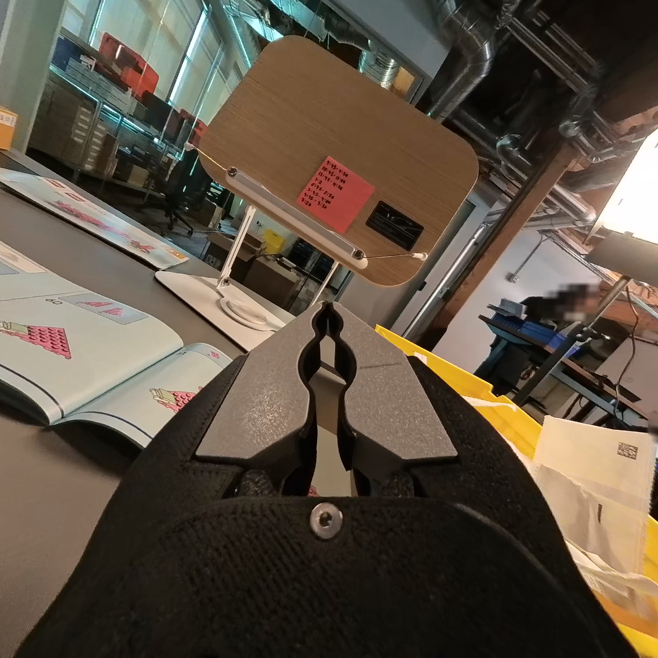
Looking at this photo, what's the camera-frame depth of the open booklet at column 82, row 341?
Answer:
Close to 7.4 in.
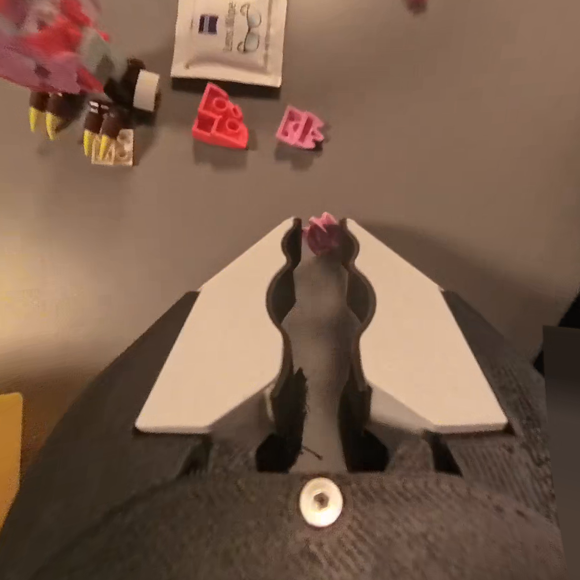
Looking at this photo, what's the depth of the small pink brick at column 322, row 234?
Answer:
Close to 6.0 in.
